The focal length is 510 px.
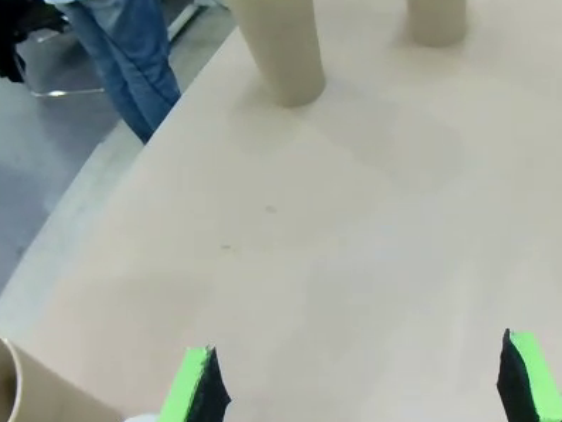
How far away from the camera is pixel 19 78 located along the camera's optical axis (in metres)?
2.195

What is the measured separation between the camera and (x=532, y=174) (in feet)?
1.483

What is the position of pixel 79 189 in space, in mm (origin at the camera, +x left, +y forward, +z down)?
(792, 1920, -83)

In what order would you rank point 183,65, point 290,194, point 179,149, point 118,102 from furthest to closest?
point 183,65, point 118,102, point 179,149, point 290,194

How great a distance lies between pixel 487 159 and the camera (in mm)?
474

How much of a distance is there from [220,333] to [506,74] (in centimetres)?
41.3

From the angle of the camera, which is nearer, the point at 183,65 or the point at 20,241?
the point at 20,241

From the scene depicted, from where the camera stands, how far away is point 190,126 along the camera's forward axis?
1.962 ft

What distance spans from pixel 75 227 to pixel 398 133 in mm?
1574

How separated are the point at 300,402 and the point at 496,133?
32.3 centimetres

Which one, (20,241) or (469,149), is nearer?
(469,149)

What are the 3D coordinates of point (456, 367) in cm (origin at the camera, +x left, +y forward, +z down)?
(-13.8, 37.8, 12.5)

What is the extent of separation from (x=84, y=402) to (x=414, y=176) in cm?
35.9

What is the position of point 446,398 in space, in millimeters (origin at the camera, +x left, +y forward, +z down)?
(-127, 367, 147)

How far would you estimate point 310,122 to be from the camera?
1.824 ft

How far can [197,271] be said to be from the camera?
0.487m

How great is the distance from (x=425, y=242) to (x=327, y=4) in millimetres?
392

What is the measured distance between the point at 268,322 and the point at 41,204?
1776 mm

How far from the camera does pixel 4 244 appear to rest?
73.35 inches

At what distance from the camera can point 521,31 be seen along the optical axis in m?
0.559

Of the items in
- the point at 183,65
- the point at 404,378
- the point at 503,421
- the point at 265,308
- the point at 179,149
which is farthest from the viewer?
the point at 183,65

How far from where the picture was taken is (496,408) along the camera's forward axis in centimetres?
35.2

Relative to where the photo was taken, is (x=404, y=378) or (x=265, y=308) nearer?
(x=404, y=378)
